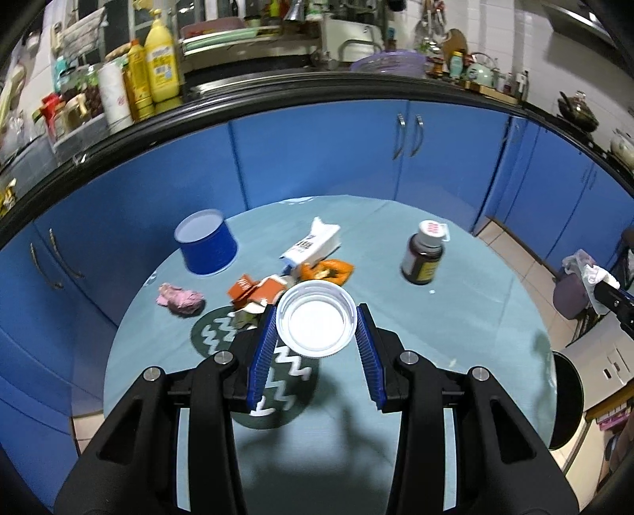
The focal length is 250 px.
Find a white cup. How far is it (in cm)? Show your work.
Position in the image: (316, 319)
Edges: (313, 358), (319, 280)
Size in the image = sqrt((319 - 313)**2 + (358 - 280)**2) = 78 px
True size ~ 4.0 cm
Depth = focal length * true size / size in the image = 250 * 4.0 / 78 = 12.8 cm
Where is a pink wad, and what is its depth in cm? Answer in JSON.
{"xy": [180, 299], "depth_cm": 23.8}
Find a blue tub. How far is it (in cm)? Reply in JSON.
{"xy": [206, 242], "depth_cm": 27.0}
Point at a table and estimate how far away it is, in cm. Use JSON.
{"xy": [456, 337], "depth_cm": 21.9}
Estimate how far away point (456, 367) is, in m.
0.196
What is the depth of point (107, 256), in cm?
29.8
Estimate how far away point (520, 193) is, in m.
1.035
